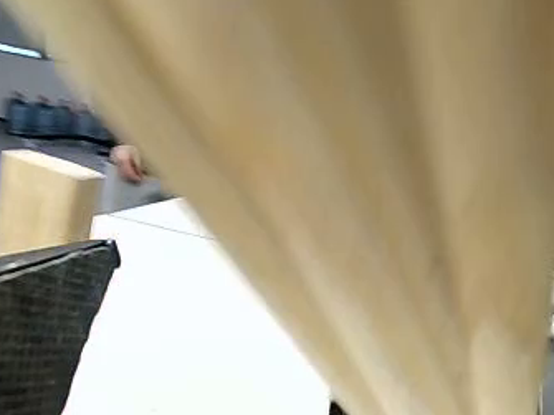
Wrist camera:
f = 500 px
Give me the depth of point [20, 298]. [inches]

3.3 inches

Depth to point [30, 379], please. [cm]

8.7 centimeters

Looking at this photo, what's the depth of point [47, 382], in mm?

92 millimeters

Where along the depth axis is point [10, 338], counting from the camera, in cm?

8.2 centimeters

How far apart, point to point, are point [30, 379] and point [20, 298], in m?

0.014 meters

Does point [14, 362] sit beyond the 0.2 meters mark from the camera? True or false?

false

